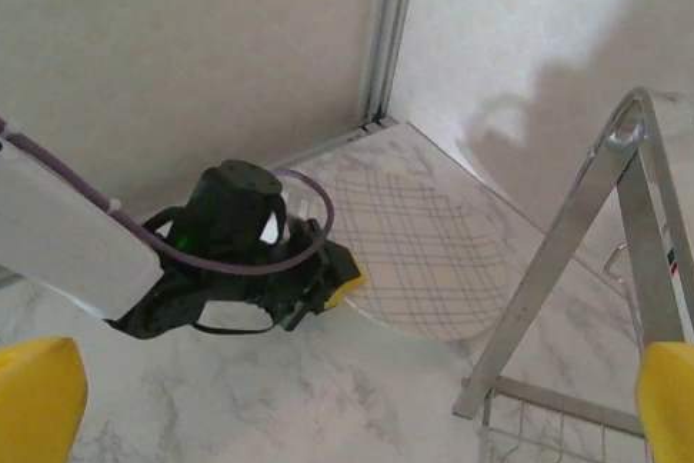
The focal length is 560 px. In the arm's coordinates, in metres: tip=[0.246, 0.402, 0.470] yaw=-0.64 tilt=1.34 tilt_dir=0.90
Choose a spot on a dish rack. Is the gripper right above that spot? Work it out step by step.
Dish rack: at (651, 136)
Spot straight below the gripper: below the image
Error right in the image ~ 0.132 m
Error up in the image ~ 0.146 m
Image right, in the arm's axes = (cos(yaw), sin(yaw)) = (cos(-0.64), sin(-0.64)) = (0.802, -0.597)
Image up, in the arm's axes = (-sin(yaw), cos(yaw)) = (0.597, 0.802)
Move = error right * image right + error up * image up = 0.132 * (0.802, -0.597) + 0.146 * (0.597, 0.802) = (0.193, 0.038) m
Target = tip + move = (0.246, 0.402) + (0.193, 0.038) = (0.439, 0.440) m
Distance to move = sqrt(0.193**2 + 0.038**2) = 0.197 m
Lined up (within 0.02 m)? 0.197 >= 0.02, so no
